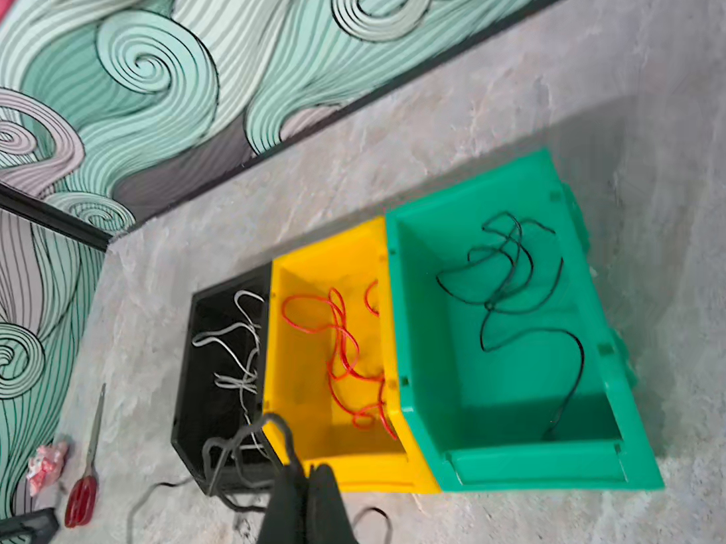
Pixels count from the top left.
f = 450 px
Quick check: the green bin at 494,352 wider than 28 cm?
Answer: No.
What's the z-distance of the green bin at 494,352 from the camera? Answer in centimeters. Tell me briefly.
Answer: 33.1 cm or so.
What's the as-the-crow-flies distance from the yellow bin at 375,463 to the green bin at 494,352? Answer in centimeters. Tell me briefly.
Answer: The distance is about 11.5 cm.
